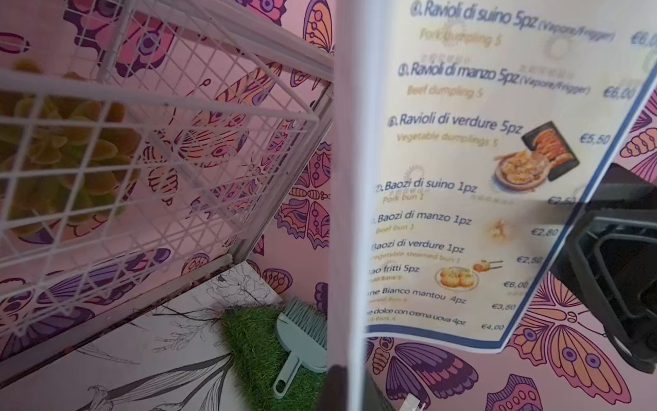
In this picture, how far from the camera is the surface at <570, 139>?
about 13.6 cm
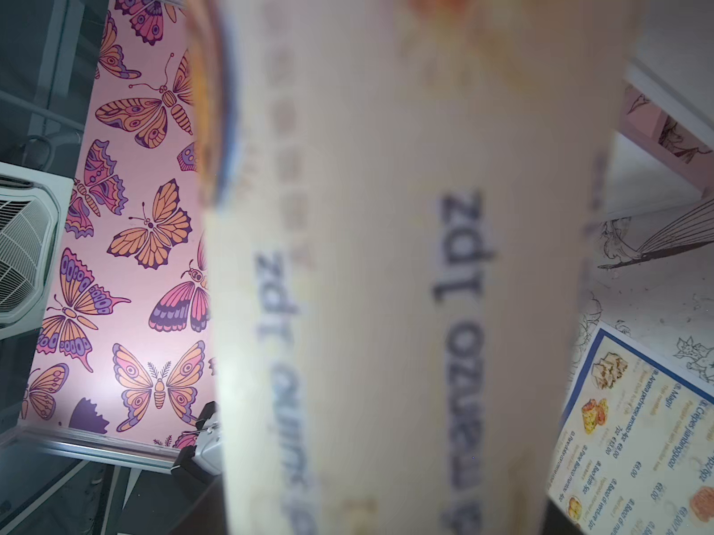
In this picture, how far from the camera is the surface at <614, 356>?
about 27.4 cm
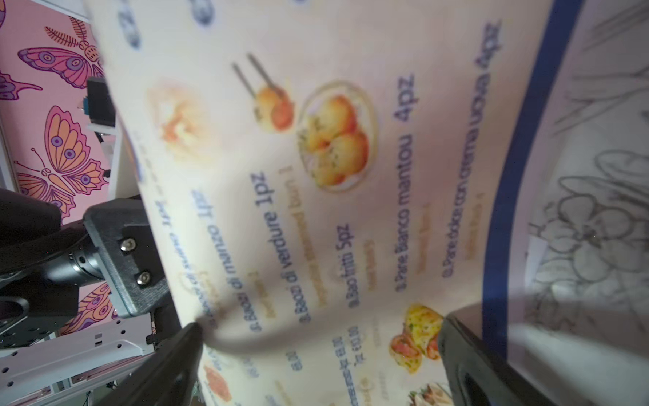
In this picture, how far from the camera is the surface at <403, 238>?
about 8.2 cm
